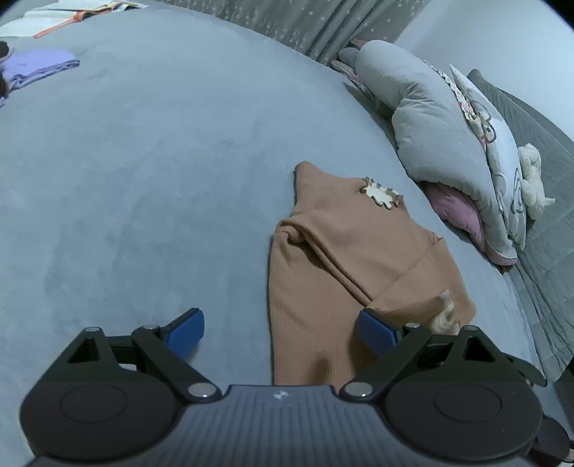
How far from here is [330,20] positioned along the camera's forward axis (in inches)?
62.95

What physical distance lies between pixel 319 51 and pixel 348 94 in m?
1.403

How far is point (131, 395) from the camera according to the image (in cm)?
5.2

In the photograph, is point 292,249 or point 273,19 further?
point 273,19

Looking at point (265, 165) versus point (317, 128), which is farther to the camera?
point (317, 128)

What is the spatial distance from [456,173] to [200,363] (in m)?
0.689

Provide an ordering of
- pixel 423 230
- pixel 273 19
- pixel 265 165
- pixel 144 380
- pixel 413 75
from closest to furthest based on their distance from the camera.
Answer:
pixel 144 380 → pixel 265 165 → pixel 423 230 → pixel 413 75 → pixel 273 19

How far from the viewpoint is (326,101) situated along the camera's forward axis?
0.669 meters

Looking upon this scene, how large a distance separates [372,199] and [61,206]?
416 millimetres

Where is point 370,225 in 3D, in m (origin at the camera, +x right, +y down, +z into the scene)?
(0.123, -0.032, 0.354)

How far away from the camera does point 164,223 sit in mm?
208

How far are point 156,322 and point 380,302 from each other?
21.0cm

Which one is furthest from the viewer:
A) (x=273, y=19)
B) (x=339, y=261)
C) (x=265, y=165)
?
(x=273, y=19)

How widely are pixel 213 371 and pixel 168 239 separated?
0.356ft

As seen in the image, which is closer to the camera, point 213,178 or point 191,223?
point 191,223

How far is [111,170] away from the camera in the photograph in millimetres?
206

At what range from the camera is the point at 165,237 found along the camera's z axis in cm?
20.2

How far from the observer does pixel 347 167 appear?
452 millimetres

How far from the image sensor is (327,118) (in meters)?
0.573

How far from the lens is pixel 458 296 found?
1.183 feet

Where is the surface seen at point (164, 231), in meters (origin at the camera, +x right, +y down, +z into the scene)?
(-0.095, -0.014, 0.204)

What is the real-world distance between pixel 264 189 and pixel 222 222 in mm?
80

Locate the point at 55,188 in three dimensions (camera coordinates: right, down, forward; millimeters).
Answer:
(-195, -52, 165)
